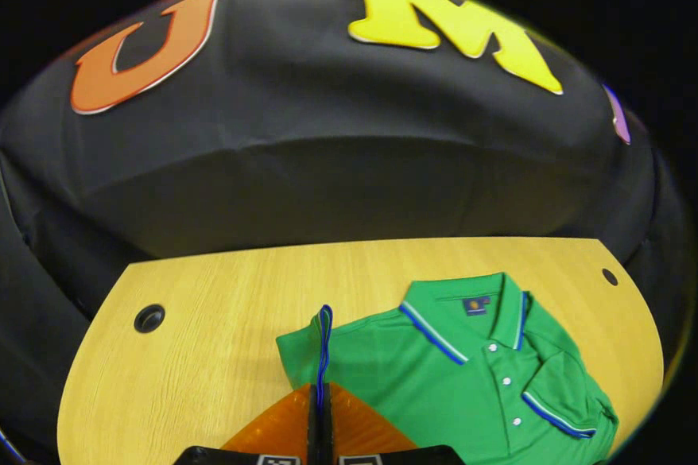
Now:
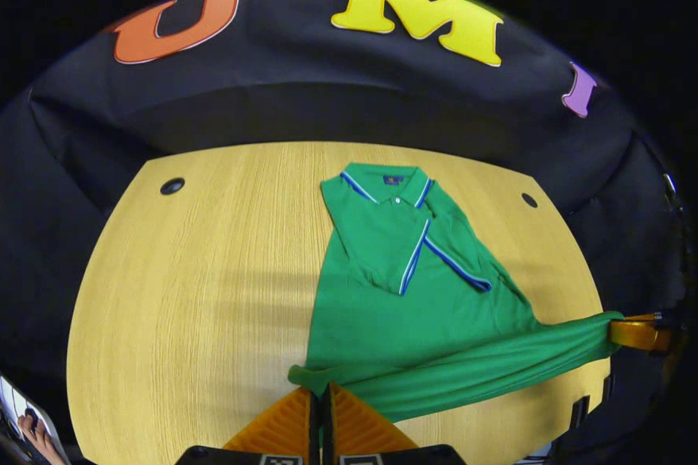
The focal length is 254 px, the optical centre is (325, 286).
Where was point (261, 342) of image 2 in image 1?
hidden
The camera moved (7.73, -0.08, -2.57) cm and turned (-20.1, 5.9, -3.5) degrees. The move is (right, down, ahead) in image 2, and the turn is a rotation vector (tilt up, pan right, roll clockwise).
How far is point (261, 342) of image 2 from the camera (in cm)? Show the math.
Same point in image 1: hidden, so can't triangulate
Estimated depth ≈ 24.5 cm
